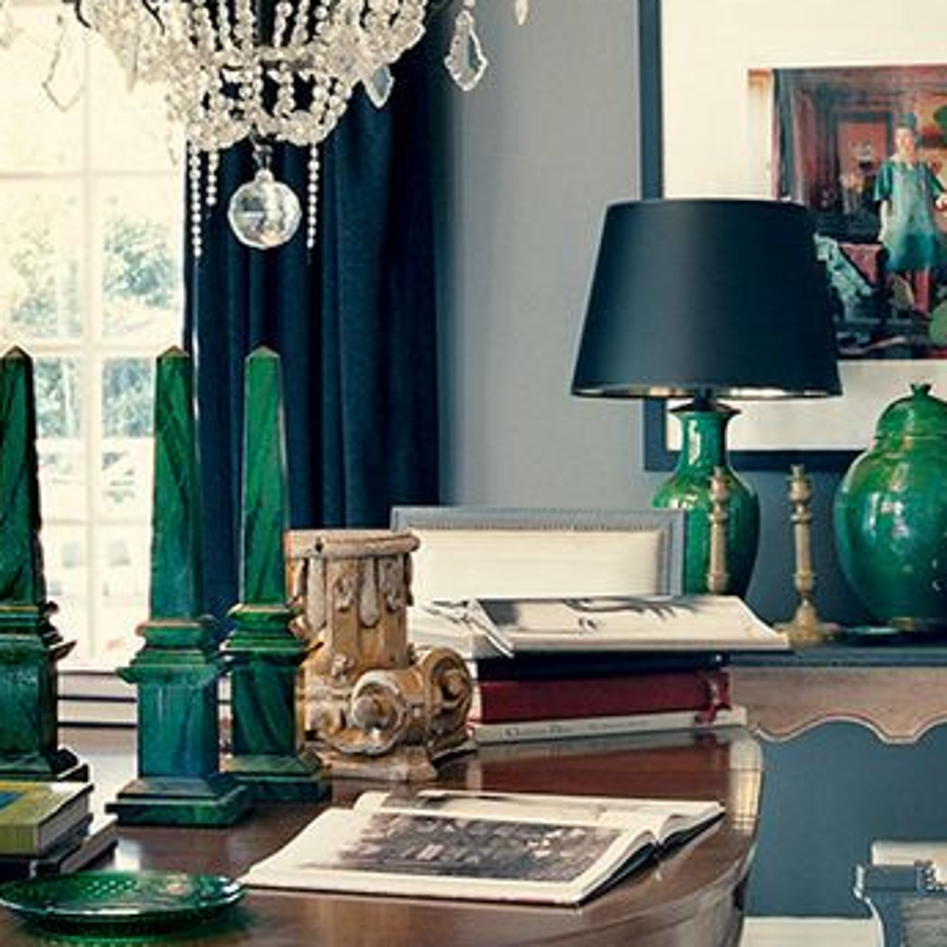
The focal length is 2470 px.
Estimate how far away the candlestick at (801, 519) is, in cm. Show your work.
Edge pixels: (792, 469), (820, 645)
Actual size ≈ 31.6 cm
Size in pixels = sqrt((820 - 792)^2 + (645 - 469)^2) = 178 px
Distance from the camera = focal length * actual size / size in pixels = 2470 * 31.6 / 178 = 438.5 cm
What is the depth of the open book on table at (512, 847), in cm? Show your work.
Edge pixels: (244, 883), (722, 809)
Actual size ≈ 39.6 cm
Size in pixels = sqrt((722 - 244)^2 + (883 - 809)^2) = 484 px
Distance from the camera = focal length * actual size / size in pixels = 2470 * 39.6 / 484 = 202.1 cm
